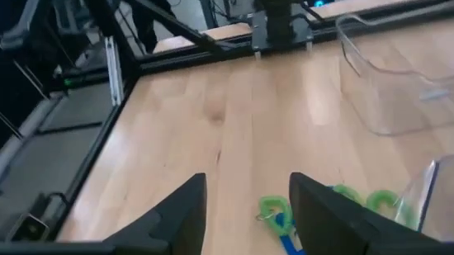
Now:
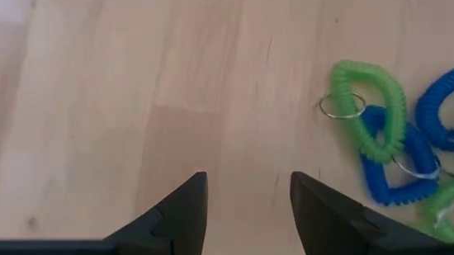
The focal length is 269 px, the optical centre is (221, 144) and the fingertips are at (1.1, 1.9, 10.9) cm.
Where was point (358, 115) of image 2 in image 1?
[271, 215]
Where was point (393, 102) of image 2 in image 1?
[284, 208]
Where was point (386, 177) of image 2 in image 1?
[296, 246]
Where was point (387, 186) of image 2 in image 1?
[295, 249]
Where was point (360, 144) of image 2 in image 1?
[275, 230]
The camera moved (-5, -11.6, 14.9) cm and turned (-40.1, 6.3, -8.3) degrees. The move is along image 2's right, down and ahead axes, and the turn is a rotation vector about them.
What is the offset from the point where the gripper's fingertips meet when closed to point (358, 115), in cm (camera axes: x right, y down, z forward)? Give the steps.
Match in image 1: (271, 215)
Lens distortion: small
Corrected for the turn = (271, 215) rotated by (40.1, -6.3, 8.3) degrees = (245, 23)
Parallax in x = 245 - 358 = -113 px
Pixels from centre = 245 - 221 = 24 px
Depth = (focal length * move right - pixels from centre * move ahead) / parallax = (269 * (-5) - 24 * 14.9) / (-113) = (-1345 - 357.6) / (-113) = -1702.6 / (-113) = 15.1 cm
Right of the camera = (x - centre x) * depth / focal length = (358 - 221) * 15.1 / 269 = 7.7 cm
Down from the camera = (y - centre y) * depth / focal length = (115 - 144) * 15.1 / 269 = -1.6 cm
From the fingertips = (right, down, depth) - fingertips = (7.7, -1.6, 15.1) - (1.1, 1.9, 10.9) = (6.6, -3.5, 4.2) cm
Is that point where the fingertips would close? no
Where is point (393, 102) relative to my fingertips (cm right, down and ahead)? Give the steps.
Match in image 1: (284, 208)
Lens distortion: small
Corrected for the turn = (284, 208) rotated by (40.1, -6.3, 8.3) degrees = (260, 17)
Parallax in x = 260 - 393 = -133 px
Pixels from centre = 260 - 221 = 39 px
Depth = (focal length * move right - pixels from centre * move ahead) / parallax = (269 * (-5) - 39 * 14.9) / (-133) = (-1345 - 581.1) / (-133) = -1926.1 / (-133) = 14.5 cm
Right of the camera = (x - centre x) * depth / focal length = (393 - 221) * 14.5 / 269 = 9.3 cm
Down from the camera = (y - centre y) * depth / focal length = (102 - 144) * 14.5 / 269 = -2.3 cm
From the fingertips = (right, down, depth) - fingertips = (9.3, -2.3, 14.5) - (1.1, 1.9, 10.9) = (8.2, -4.2, 3.6) cm
Is that point where the fingertips would close? no
